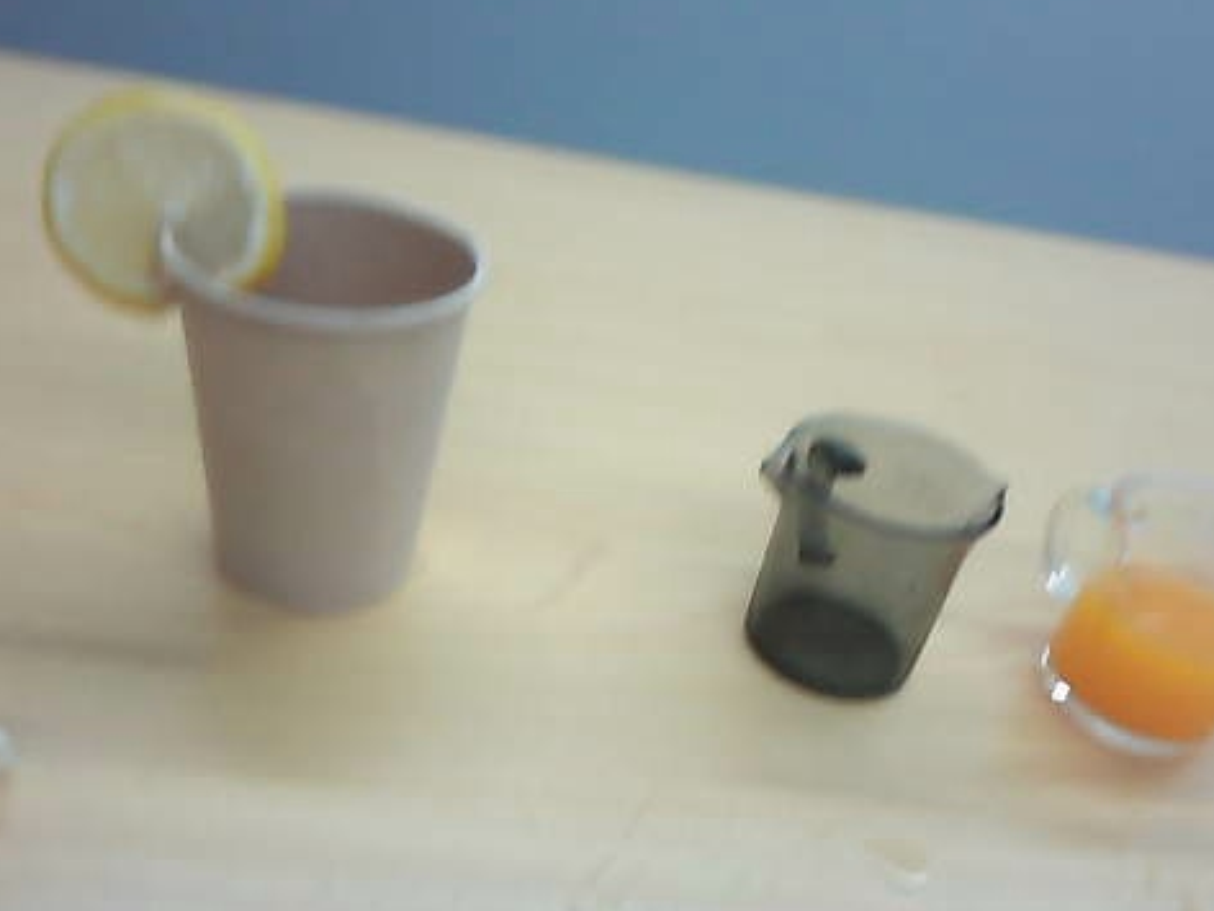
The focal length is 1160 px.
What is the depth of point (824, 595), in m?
0.304
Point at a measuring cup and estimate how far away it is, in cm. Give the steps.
Location: (839, 526)
Edge pixels: (781, 509), (943, 603)
Size in the image = sqrt((943 - 781)**2 + (603 - 509)**2) = 187 px
Actual size ~ 4.8 cm
Distance from the camera = focal length * actual size / size in the image = 1160 * 4.8 / 187 = 29.8 cm
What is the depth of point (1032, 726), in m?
0.327
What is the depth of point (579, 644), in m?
0.319
